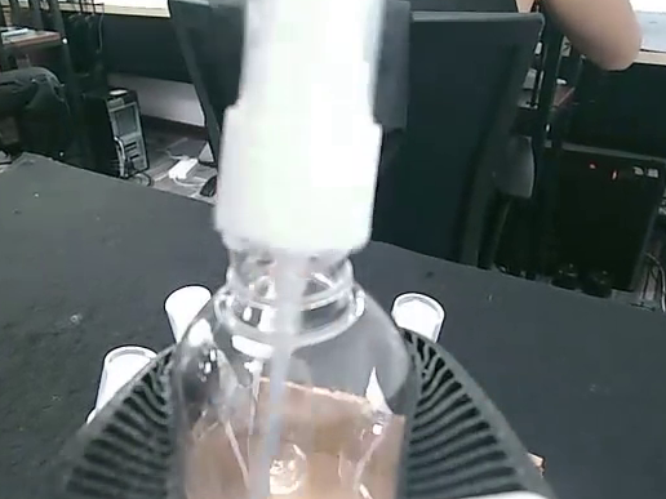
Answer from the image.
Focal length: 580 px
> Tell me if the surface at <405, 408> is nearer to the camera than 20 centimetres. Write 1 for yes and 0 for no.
1
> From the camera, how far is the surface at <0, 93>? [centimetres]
162.8 centimetres
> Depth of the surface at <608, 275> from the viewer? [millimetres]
1585 millimetres
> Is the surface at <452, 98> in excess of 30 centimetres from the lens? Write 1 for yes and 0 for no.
1
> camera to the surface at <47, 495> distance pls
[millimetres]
80 millimetres
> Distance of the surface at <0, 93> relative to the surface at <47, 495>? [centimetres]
184.8 centimetres
